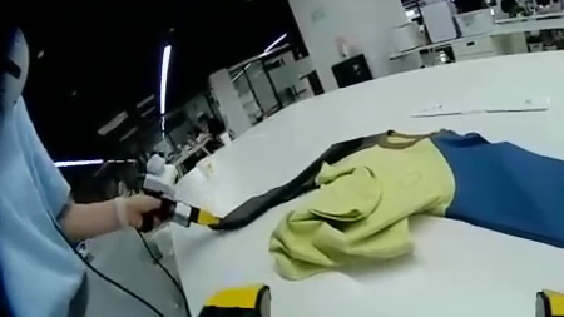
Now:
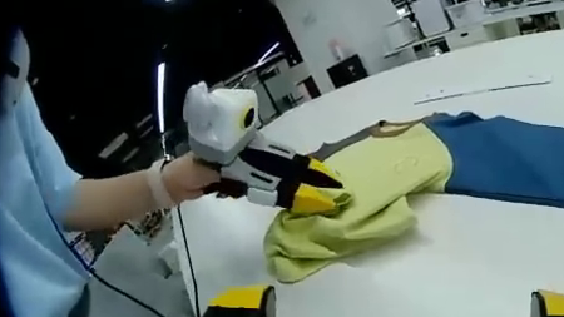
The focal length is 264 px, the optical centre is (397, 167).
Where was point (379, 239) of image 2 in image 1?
[378, 258]
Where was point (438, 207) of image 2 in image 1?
[437, 231]
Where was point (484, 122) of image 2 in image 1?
[490, 146]
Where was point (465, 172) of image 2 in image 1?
[467, 197]
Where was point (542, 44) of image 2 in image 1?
[546, 65]
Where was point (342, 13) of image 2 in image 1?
[352, 11]
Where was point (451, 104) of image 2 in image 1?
[456, 122]
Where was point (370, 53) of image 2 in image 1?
[376, 53]
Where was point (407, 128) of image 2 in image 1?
[415, 142]
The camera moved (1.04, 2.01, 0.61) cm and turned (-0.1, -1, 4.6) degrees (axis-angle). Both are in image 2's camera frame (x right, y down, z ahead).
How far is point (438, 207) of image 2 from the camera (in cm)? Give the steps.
Same point in image 1: (437, 231)
Lens distortion: small
Corrected for the turn = (437, 231) rotated by (0.1, 1, -4.6) degrees = (447, 227)
Parallax in y = 227 - 207 = 20 px
Pixels from centre = 227 - 167 = 60 px
Depth = (focal length * move down - pixels from centre * move ahead) / parallax = (264 * 2.01 - 60 * 0.61) / 20 = (530.64 - 36.6) / 20 = 494.04 / 20 = 24.7 cm
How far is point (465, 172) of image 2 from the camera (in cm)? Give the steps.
Same point in image 1: (467, 197)
Lens distortion: small
Corrected for the turn = (467, 197) rotated by (0.1, 1, -4.6) degrees = (474, 191)
Parallax in y = 191 - 172 = 19 px
Pixels from centre = 191 - 167 = 24 px
Depth = (focal length * move down - pixels from centre * move ahead) / parallax = (264 * 2.01 - 24 * 0.61) / 19 = (530.64 - 14.64) / 19 = 516 / 19 = 27.2 cm
